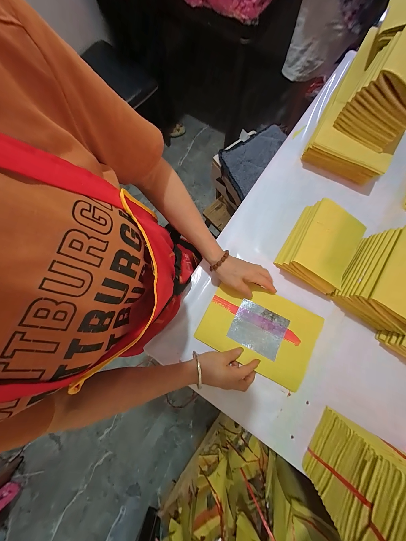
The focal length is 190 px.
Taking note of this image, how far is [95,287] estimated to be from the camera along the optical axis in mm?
161

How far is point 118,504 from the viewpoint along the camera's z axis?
3.620 ft

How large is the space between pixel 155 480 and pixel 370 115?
5.899 ft

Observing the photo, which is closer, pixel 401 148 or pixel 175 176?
pixel 175 176

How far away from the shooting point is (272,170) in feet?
1.670

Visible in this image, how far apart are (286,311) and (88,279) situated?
37.5 centimetres

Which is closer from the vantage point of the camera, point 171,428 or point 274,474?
point 274,474

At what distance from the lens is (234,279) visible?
14.00 inches

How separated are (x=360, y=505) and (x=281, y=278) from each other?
344 mm

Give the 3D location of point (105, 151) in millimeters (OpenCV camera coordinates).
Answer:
(-103, -126, 204)

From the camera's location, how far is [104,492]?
1130 millimetres

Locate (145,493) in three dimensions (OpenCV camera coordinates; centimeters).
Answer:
(-33.0, 127.6, 110.4)

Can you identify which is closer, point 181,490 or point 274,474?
point 274,474

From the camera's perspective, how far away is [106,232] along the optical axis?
0.162m

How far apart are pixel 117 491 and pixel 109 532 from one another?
192 mm

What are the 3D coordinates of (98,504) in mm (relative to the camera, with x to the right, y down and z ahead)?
(-609, 1360, 1124)

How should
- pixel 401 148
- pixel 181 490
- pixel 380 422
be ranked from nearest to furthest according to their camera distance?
pixel 380 422 → pixel 401 148 → pixel 181 490

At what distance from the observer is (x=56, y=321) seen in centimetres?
14.8

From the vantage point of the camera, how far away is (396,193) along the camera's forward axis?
1.525ft

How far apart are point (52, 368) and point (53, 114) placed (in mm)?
205

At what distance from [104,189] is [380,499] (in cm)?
47.7

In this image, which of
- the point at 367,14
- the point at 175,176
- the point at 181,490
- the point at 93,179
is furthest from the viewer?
the point at 181,490

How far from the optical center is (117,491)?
111.9 cm
